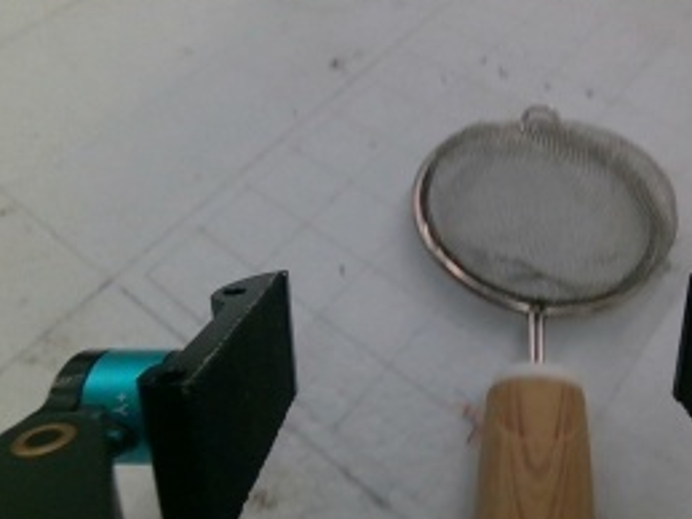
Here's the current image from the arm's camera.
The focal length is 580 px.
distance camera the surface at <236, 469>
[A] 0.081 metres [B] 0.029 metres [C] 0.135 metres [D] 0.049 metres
[A] 0.081 metres
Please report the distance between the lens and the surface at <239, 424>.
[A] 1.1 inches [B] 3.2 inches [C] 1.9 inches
[B] 3.2 inches
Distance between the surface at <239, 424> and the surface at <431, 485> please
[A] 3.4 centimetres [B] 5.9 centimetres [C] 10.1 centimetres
[B] 5.9 centimetres
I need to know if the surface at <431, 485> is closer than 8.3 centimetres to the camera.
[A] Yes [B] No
[B] No
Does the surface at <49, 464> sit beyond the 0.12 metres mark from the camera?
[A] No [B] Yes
[A] No
